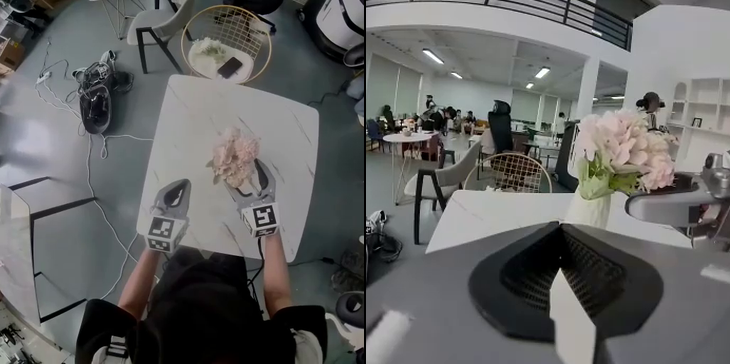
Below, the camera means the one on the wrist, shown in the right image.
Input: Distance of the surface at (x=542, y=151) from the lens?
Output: Roughly 3195mm
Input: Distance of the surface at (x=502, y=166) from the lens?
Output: Roughly 1757mm
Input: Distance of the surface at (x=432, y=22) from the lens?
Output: Roughly 1494mm
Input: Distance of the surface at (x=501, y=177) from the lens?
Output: Roughly 1874mm
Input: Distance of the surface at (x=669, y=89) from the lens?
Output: Roughly 1854mm
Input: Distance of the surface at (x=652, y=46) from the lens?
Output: Roughly 1943mm
